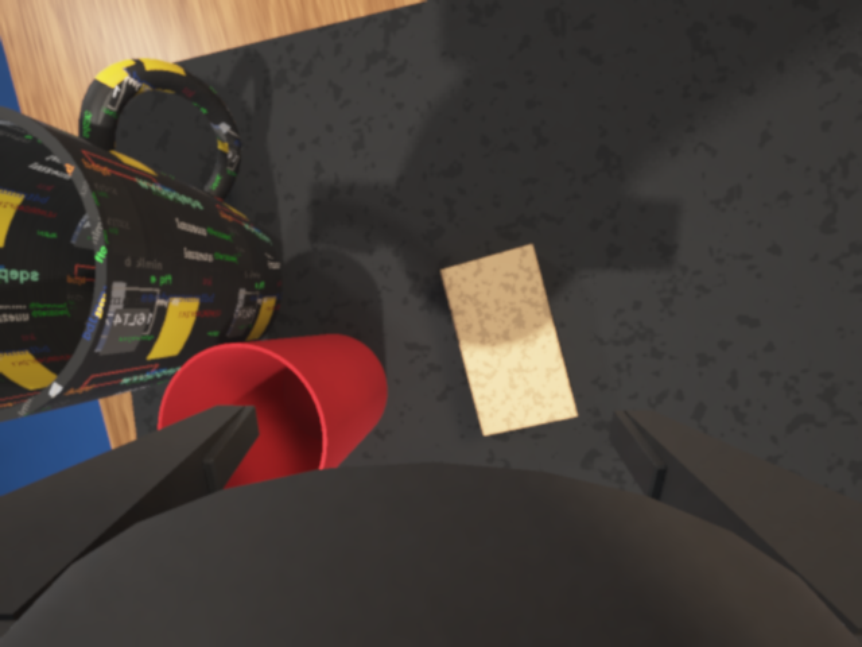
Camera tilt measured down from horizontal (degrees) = 80°
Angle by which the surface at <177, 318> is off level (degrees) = 89°
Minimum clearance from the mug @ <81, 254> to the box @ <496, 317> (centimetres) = 8.7 cm
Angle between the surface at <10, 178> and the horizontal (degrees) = 89°
